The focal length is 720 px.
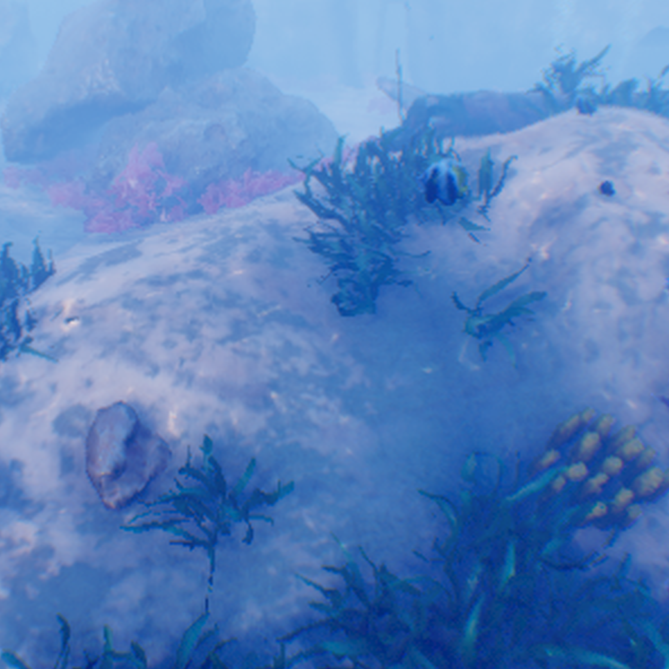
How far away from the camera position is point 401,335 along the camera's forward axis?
9.88m

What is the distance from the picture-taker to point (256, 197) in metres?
16.0

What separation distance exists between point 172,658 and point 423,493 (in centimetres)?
312

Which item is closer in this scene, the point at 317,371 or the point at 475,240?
the point at 317,371

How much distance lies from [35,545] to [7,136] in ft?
42.1

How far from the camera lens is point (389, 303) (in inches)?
400

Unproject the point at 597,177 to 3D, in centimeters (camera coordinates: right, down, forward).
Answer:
(343, -218, 1038)

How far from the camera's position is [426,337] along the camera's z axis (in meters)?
9.91

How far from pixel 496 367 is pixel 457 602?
3105 millimetres

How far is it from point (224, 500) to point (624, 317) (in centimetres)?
537

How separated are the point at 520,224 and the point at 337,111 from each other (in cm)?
1971

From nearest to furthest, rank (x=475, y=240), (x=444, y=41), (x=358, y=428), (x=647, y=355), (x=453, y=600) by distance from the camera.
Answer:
1. (x=453, y=600)
2. (x=358, y=428)
3. (x=647, y=355)
4. (x=475, y=240)
5. (x=444, y=41)

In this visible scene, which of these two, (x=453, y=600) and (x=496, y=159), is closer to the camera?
(x=453, y=600)

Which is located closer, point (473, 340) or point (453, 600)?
point (453, 600)

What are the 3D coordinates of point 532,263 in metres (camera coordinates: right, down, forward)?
(2.49, -1.01, 10.13)

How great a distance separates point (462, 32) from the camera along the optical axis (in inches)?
1249

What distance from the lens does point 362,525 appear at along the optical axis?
8037 mm

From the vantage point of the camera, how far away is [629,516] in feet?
28.4

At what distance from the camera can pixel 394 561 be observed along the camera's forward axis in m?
7.81

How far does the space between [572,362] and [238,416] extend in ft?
13.5

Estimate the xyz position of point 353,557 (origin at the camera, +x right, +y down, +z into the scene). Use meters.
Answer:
(0.11, 2.19, 7.78)

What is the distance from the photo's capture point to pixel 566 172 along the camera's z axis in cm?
1047

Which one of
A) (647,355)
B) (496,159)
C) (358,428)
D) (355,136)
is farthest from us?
(355,136)
